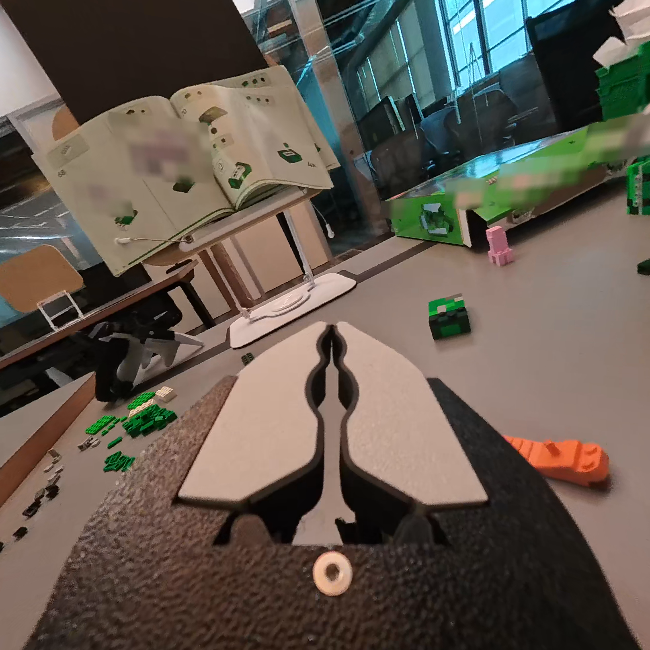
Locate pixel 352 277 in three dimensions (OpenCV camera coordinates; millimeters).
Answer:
(49, -79, 582)

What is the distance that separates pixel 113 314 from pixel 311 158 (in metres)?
1.613

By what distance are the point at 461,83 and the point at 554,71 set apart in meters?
4.972

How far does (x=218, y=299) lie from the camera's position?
3.854m

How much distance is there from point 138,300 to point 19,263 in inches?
22.61

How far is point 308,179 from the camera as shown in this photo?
1.639 ft

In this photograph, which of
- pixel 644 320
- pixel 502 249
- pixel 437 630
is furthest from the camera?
pixel 502 249

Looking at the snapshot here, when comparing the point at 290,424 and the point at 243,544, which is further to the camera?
the point at 290,424

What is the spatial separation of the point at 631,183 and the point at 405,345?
28.6cm

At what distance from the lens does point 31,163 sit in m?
3.314

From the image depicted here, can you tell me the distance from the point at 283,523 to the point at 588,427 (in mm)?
170

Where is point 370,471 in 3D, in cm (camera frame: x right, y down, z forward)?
(1.0, 3.2, 6.7)

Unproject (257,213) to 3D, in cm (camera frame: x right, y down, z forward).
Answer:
(-10.0, -16.2, 49.8)

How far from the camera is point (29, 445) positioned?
1.398 ft

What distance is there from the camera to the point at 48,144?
3.175m

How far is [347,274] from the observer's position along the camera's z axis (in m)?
0.609

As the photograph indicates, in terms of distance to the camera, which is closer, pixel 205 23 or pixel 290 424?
pixel 290 424

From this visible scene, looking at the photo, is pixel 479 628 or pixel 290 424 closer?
pixel 479 628

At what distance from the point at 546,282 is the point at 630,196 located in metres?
0.151

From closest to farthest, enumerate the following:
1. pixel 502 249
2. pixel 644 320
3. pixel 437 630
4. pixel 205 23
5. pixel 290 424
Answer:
pixel 437 630 < pixel 290 424 < pixel 644 320 < pixel 502 249 < pixel 205 23

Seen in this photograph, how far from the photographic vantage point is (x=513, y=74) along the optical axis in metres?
3.235

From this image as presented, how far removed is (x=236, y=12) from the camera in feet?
1.728

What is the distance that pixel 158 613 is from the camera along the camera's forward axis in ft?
0.139
